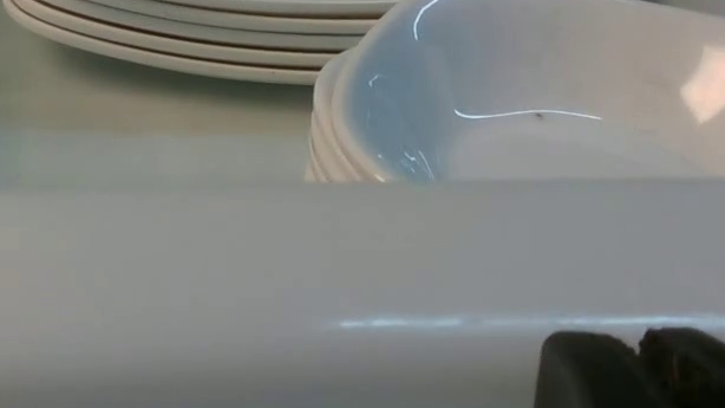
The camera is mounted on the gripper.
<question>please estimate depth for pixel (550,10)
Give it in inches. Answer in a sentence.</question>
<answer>The depth of pixel (550,10) is 11.8 inches.</answer>
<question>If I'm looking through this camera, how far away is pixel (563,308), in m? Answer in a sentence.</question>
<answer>In camera coordinates, pixel (563,308) has a depth of 0.124 metres.</answer>
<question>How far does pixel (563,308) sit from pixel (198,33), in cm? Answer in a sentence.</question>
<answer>Measured point to point, pixel (198,33) and pixel (563,308) are 26.3 centimetres apart.</answer>
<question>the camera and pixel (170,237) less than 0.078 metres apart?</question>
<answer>No.</answer>
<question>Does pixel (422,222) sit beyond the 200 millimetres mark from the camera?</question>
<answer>No.</answer>
